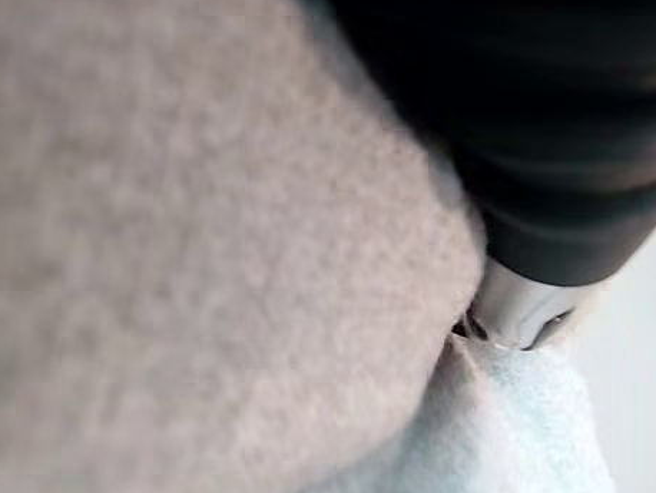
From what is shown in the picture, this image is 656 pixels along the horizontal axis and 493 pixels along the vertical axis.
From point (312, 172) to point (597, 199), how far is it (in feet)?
0.15

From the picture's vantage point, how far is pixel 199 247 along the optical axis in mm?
78

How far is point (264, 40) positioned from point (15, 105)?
0.95 inches

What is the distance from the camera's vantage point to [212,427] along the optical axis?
0.268 ft

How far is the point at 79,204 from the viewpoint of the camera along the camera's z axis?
0.224ft

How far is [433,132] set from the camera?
71mm

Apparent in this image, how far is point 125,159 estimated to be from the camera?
2.73 inches

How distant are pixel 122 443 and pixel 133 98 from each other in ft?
0.18

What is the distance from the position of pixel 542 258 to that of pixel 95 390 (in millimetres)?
80

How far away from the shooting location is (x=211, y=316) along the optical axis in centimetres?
8.0

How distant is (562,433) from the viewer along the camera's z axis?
9.2 centimetres

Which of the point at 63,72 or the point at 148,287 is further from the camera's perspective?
the point at 148,287

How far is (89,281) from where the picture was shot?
2.76 inches

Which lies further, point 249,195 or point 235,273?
point 235,273

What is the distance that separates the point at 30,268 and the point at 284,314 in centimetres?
4.1

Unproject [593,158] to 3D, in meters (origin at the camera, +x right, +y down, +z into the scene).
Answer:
(0.038, -0.012, 0.061)

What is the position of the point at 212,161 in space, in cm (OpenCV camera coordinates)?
(-1.4, -1.0, 5.3)

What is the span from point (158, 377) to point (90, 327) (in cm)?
1.4

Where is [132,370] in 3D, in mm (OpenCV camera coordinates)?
(-33, 21, 74)

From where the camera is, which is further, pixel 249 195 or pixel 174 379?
pixel 174 379

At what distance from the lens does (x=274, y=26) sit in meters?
0.05
